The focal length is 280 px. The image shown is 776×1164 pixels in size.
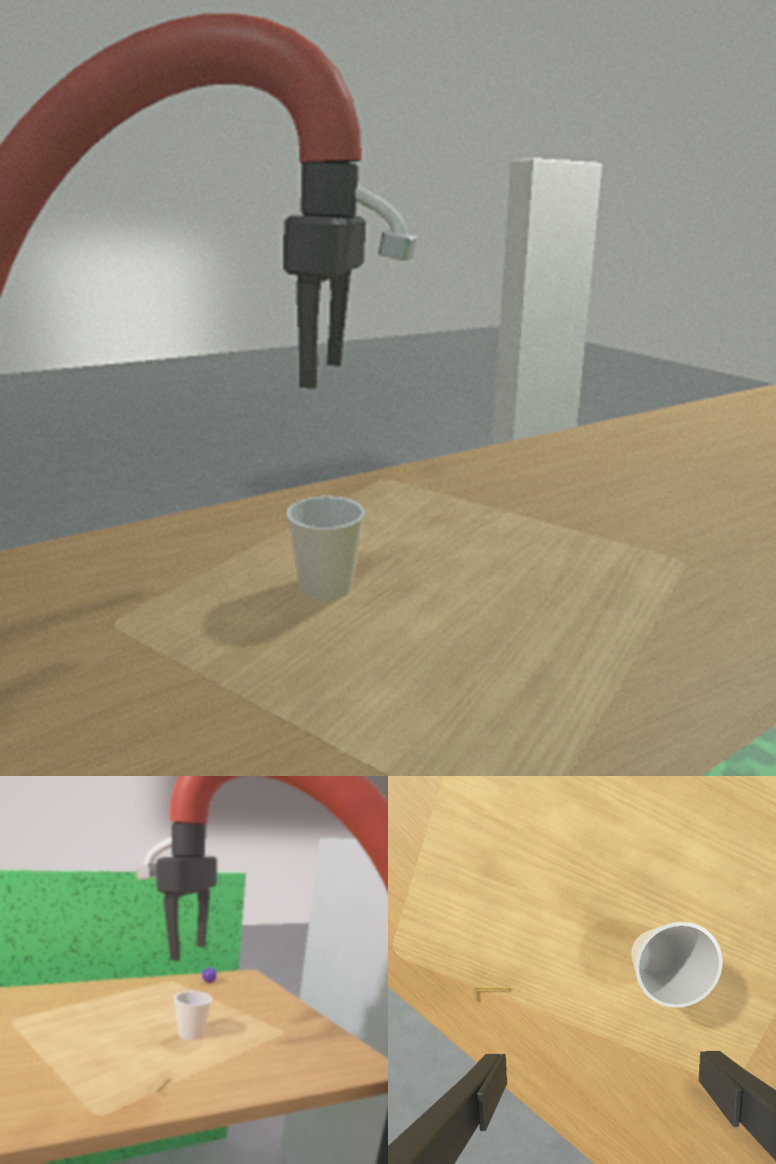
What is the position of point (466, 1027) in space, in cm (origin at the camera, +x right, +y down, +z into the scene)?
(-13.6, 6.7, 33.2)

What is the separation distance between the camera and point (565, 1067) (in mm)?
344

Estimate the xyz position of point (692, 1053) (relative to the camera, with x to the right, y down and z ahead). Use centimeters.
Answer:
(13.4, 10.1, 34.2)

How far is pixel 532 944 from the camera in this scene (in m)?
0.313

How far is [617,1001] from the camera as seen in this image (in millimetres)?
328

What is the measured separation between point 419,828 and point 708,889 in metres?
0.310

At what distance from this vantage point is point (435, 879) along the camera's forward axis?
29.8cm

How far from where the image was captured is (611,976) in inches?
12.65

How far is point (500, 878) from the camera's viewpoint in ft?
0.980

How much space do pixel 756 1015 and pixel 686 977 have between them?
0.126 meters

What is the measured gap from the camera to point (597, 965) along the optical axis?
31.9cm

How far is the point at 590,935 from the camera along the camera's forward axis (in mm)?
312

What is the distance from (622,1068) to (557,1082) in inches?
3.25

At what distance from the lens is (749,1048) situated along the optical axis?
0.341 meters

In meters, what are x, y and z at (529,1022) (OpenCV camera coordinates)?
(-0.062, 0.061, 0.332)
